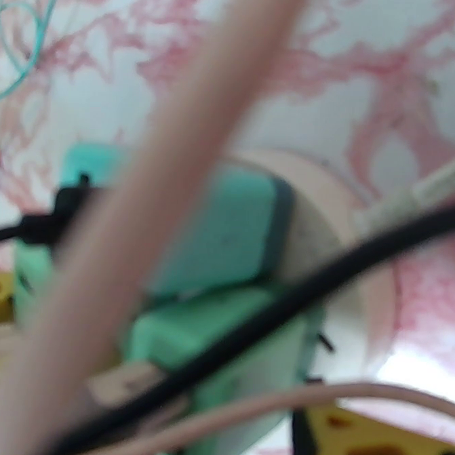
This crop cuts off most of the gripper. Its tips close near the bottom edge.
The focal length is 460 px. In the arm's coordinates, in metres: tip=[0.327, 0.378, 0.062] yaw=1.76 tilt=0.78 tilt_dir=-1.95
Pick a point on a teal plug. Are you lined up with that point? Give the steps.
Teal plug: at (169, 335)
Going straight down, the gripper lands at: (236, 426)
Gap right in the picture ≈ -0.010 m
Gap up in the picture ≈ 0.023 m
Picture right, in the arm's axes = (cos(yaw), sin(yaw)) = (cos(1.76), sin(1.76)) = (-0.188, 0.982)
Picture up, in the arm's axes = (-sin(yaw), cos(yaw)) = (-0.982, -0.188)
Move = gap right × picture right + gap up × picture up = -0.010 × (-0.188, 0.982) + 0.023 × (-0.982, -0.188) = (-0.021, -0.014) m
Goal = tip + move = (0.327, 0.378) + (-0.021, -0.014) = (0.306, 0.364) m
Length of the move = √((-0.021)² + (-0.014)²) = 0.025 m
Lined up (within 0.02 m)? 0.025 ≥ 0.02, so no
